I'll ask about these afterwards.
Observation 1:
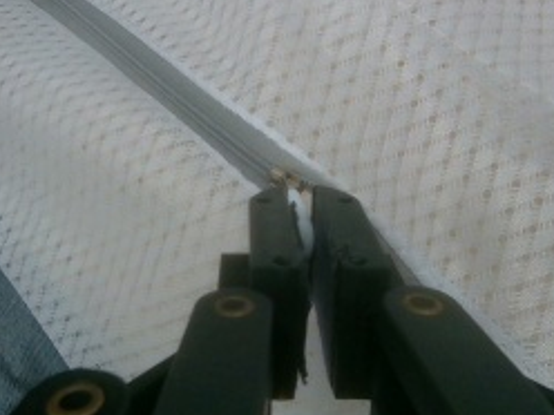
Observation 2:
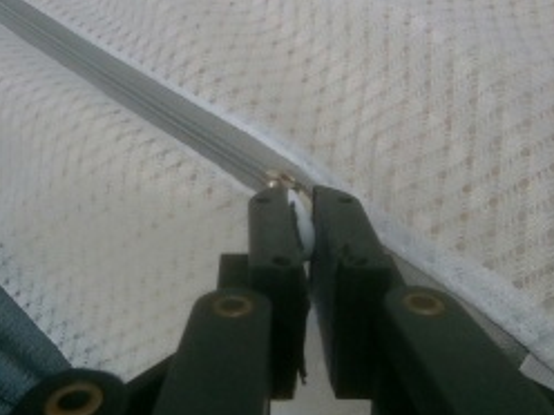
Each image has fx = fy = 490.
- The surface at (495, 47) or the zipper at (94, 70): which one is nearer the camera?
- The surface at (495, 47).
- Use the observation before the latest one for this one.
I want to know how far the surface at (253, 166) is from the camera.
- ~16.7cm.
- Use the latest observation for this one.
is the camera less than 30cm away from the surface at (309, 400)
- Yes.
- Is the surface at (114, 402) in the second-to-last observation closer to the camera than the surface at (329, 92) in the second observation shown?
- Yes.
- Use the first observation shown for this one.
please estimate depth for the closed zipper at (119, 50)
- ~19.6cm.
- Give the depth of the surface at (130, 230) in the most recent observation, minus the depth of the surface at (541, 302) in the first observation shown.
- 3.1cm.
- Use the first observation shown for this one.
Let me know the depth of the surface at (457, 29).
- ~16.4cm.
